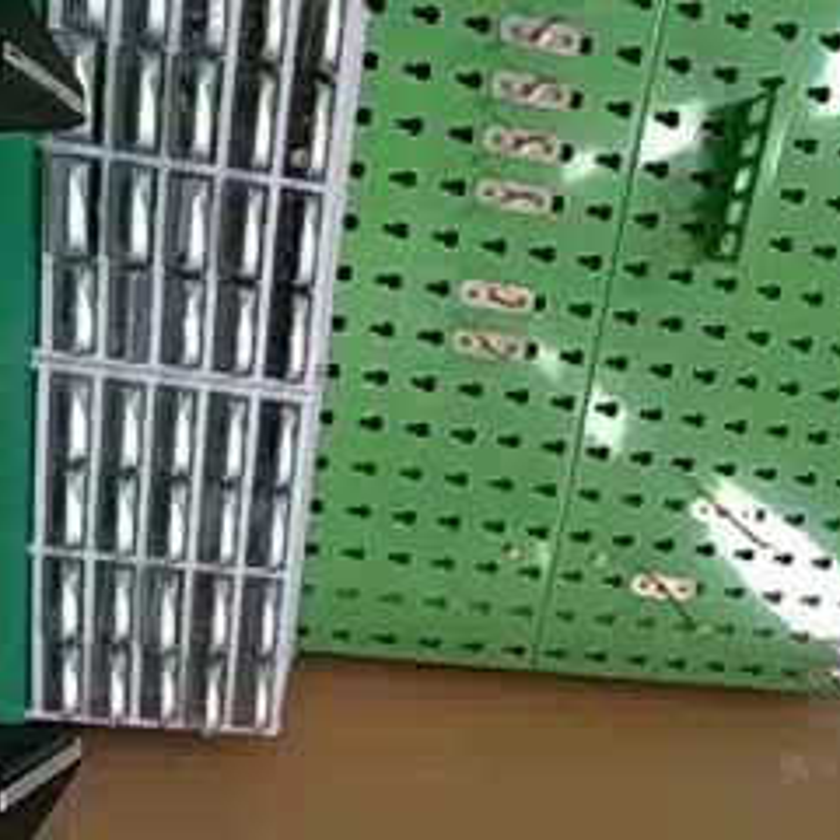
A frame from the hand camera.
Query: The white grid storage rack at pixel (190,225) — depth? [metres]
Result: around 0.575 m
